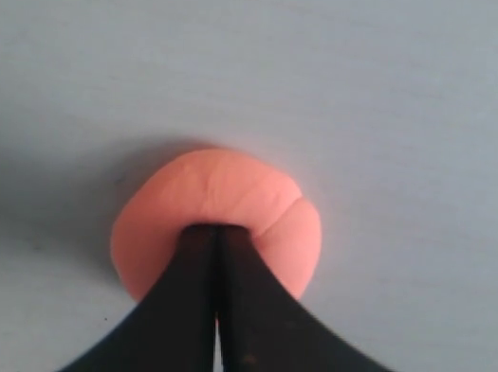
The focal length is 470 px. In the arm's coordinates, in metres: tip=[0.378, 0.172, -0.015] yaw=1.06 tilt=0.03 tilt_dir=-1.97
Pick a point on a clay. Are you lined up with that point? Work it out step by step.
Clay: pixel (223, 196)
Where the gripper would land: (218, 242)
Error right in the picture ≈ 0.000 m
Error up in the picture ≈ 0.020 m
Picture right, in the arm's axes = (cos(yaw), sin(yaw)) = (cos(1.06), sin(1.06)) = (0.489, 0.872)
Picture up, in the arm's axes = (-sin(yaw), cos(yaw)) = (-0.872, 0.489)
Move = error right × picture right + error up × picture up = 0.000 × (0.489, 0.872) + 0.020 × (-0.872, 0.489) = (-0.017, 0.010) m
Target = tip + move = (0.378, 0.172) + (-0.017, 0.010) = (0.361, 0.182) m
Length of the move = √((-0.017)² + 0.010²) = 0.01972 m
Lined up (within 0.02 m)? 0.01972 < 0.02, so yes
